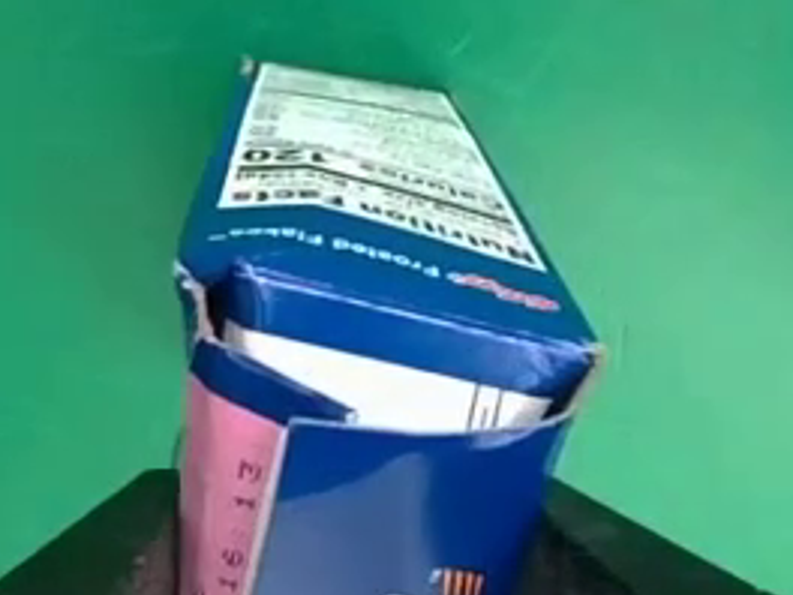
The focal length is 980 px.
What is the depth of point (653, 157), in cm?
20.3
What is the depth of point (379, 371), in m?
0.090
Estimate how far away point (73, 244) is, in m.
0.218
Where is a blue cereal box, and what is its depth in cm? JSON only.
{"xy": [391, 344], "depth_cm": 8.9}
